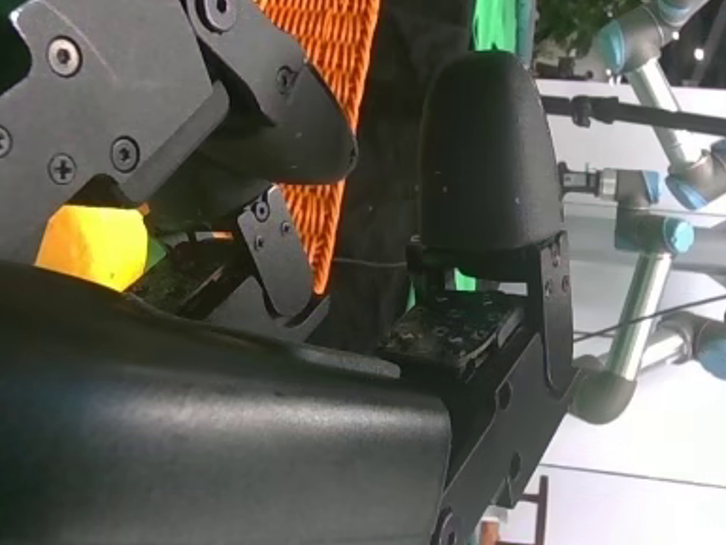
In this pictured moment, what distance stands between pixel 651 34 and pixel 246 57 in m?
1.66

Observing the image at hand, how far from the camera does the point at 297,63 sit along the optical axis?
0.410 ft

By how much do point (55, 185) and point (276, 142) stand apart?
48mm

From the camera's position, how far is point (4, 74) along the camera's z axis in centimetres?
8.7

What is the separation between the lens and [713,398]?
191.6cm

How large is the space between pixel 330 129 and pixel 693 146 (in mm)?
1780

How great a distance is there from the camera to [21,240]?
3.33 inches

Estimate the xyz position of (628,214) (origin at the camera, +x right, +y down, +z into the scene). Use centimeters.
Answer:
(57.3, -12.5, 152.4)

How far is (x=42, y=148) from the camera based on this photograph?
8.6cm

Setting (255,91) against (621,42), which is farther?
(621,42)

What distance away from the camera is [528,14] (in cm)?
170.8

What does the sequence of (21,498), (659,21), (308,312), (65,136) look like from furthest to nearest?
1. (659,21)
2. (308,312)
3. (65,136)
4. (21,498)

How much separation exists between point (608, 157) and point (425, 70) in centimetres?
106.0

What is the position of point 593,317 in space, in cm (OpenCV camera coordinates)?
(64.1, 12.7, 199.9)

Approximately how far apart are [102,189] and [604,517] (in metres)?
2.10

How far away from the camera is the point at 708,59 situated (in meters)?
4.90

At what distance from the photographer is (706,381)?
6.300 feet

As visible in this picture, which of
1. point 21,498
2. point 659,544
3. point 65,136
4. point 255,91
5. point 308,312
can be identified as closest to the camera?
point 21,498

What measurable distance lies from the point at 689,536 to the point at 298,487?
82.84 inches

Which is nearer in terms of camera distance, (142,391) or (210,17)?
(142,391)

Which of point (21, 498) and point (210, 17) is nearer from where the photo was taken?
point (21, 498)

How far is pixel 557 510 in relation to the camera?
6.566 ft

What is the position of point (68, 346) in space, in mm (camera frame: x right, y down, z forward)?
(-24, 6, 64)
